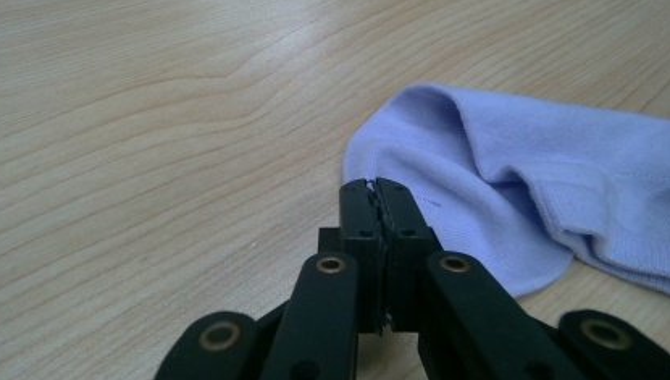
For my depth test, please say which of the surface at <364, 211> and the surface at <280, 131> is the farther object. Answer in JSON. -> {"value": "surface at <280, 131>"}
How much distance separates the camera from the surface at <115, 160>? I need it in metres. Answer in JSON. -> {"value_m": 0.122}
The surface at <144, 41> or the surface at <226, 209>, farther from camera? Answer in JSON. -> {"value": "surface at <144, 41>"}
Is the surface at <640, 299> located more distant from the camera compared to the surface at <118, 112>? Answer in JSON. -> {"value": false}
